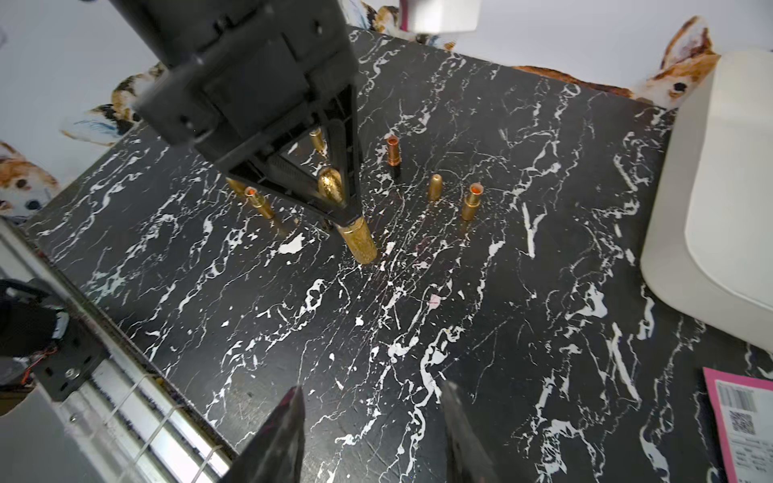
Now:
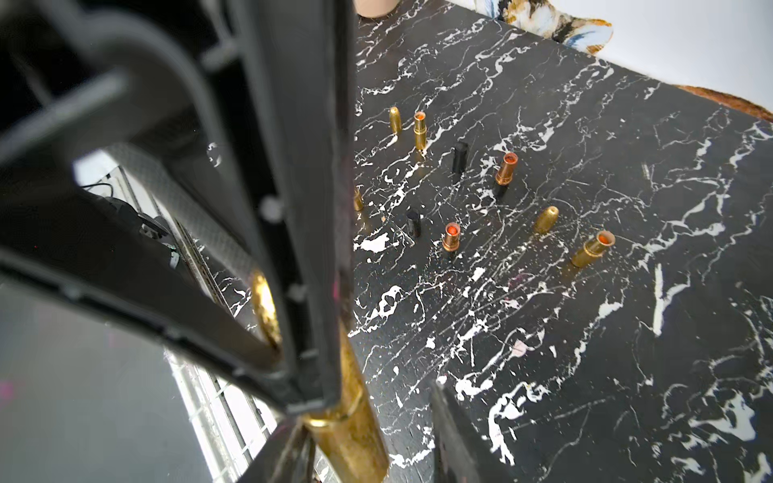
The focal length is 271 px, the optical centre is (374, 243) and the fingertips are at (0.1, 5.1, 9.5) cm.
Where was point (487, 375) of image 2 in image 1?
[412, 333]
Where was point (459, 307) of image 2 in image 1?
[379, 281]
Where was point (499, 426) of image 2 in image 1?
[430, 373]
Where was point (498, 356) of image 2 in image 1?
[418, 313]
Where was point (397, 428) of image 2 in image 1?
[342, 410]
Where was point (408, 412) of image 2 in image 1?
[349, 391]
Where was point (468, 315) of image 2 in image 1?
[388, 286]
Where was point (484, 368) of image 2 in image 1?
[409, 328]
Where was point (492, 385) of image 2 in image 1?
[418, 340]
